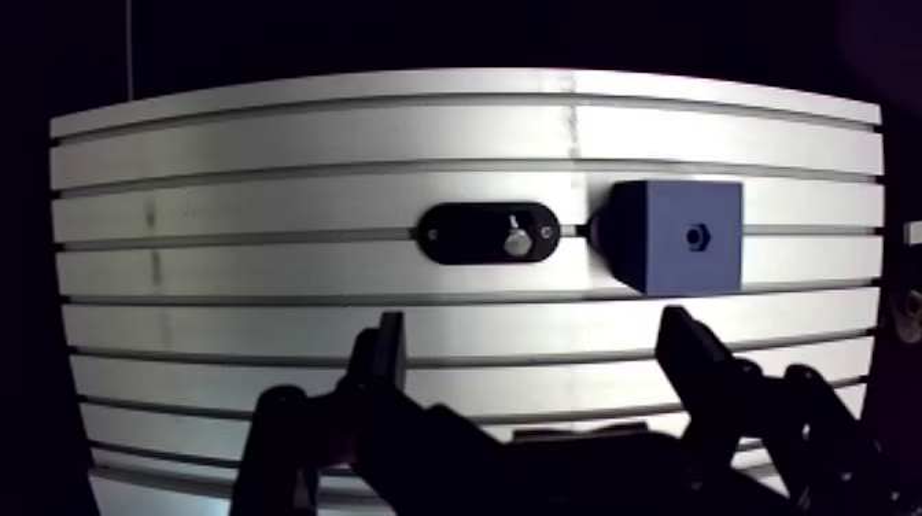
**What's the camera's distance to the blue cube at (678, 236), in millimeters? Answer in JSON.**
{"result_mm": 317}

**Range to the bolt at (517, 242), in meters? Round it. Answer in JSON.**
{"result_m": 0.34}

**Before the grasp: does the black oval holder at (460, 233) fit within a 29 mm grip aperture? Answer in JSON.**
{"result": false}

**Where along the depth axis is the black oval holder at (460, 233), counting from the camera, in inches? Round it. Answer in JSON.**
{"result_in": 15}

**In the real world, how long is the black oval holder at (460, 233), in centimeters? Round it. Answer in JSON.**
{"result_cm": 11}

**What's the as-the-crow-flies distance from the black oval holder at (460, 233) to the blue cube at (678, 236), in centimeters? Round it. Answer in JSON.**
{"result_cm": 15}

